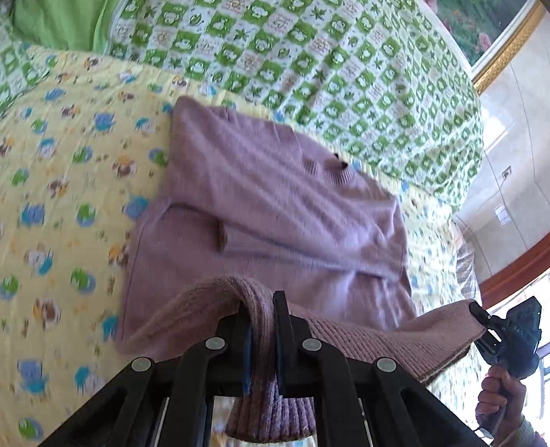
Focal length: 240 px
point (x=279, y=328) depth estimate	8.8 centimetres
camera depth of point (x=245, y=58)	35.5 centimetres
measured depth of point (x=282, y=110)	45.4 centimetres
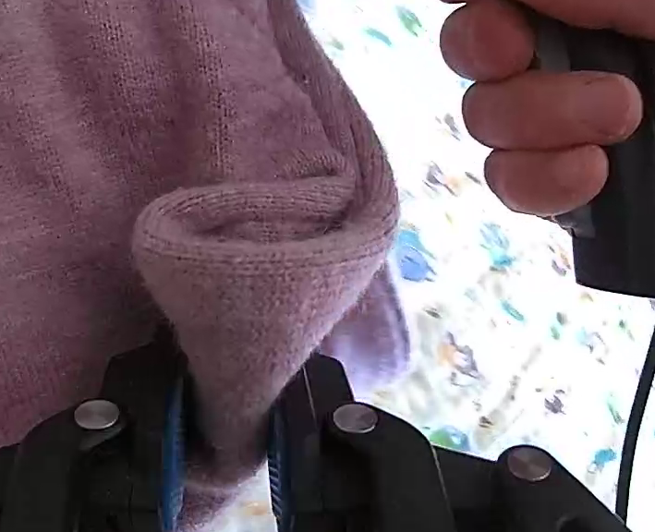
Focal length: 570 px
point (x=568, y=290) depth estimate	37.3 centimetres
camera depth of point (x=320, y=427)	8.6 centimetres
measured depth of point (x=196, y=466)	10.0 centimetres
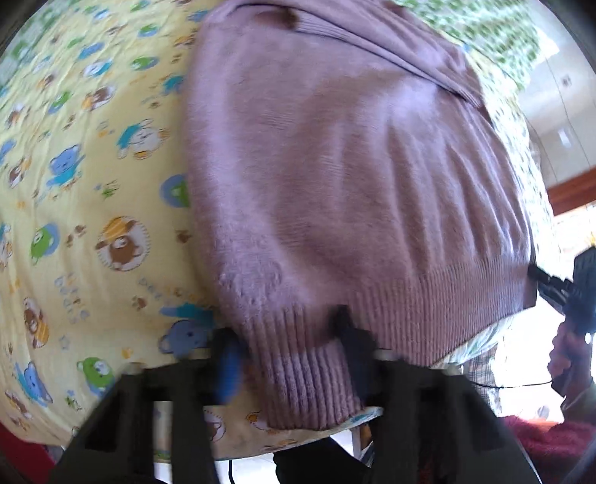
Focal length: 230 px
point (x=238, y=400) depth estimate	9.8 centimetres
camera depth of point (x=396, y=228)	14.3 centimetres
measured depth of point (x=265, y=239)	11.7 centimetres
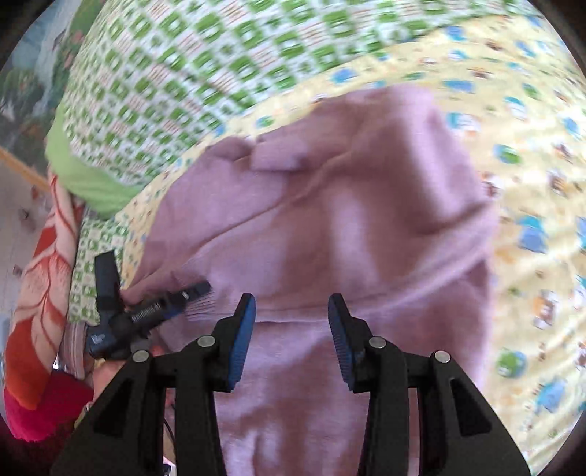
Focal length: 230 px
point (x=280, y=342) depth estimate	20.6 centimetres
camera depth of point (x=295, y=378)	18.3 centimetres
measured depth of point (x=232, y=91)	31.0 centimetres
